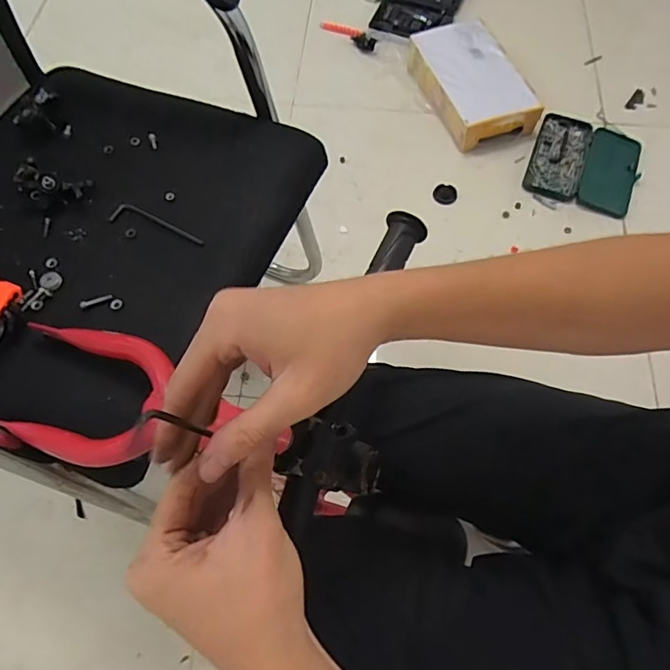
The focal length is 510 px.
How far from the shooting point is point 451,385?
46.8 centimetres

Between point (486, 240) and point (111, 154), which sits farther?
point (486, 240)

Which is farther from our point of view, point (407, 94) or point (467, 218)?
point (407, 94)

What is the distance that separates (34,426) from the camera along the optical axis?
45.5 centimetres

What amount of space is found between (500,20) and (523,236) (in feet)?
3.226

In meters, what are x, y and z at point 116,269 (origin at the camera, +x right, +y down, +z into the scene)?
(-0.244, -0.073, 0.565)

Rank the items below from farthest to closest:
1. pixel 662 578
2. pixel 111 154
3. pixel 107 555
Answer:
pixel 107 555 → pixel 111 154 → pixel 662 578

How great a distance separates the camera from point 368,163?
120.8 centimetres

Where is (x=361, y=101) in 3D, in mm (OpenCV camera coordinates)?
(68, -603, 1307)

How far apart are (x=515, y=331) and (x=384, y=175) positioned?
0.980 m

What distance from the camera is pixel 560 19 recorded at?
5.467ft

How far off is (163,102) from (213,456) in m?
0.597

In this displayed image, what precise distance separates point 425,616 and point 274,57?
1350 mm

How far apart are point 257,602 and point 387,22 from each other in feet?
5.067

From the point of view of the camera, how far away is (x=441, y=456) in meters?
0.461

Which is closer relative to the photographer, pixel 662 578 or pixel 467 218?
pixel 662 578

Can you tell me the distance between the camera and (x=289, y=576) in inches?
10.30

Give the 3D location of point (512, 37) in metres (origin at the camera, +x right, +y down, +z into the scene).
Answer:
(0.600, -1.005, 1.706)

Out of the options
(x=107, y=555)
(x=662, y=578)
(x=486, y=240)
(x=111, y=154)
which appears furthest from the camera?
(x=486, y=240)

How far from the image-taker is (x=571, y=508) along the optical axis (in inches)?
16.21

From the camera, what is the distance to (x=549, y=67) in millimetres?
1750

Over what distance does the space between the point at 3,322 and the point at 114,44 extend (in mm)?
1149

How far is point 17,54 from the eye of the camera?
0.720 metres
